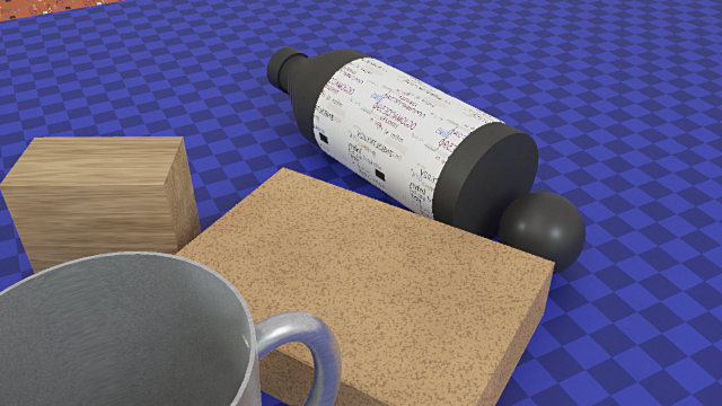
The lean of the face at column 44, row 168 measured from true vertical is 90°.
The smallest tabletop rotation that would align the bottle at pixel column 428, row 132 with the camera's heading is 40°.
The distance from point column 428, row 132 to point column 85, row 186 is 16.7 cm.
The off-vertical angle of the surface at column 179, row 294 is 3°.
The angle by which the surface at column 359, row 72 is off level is 13°.
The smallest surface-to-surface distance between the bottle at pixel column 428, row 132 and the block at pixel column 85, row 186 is 8.6 cm.
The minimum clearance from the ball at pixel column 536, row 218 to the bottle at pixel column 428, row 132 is 0.7 cm.
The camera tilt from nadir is 53°.
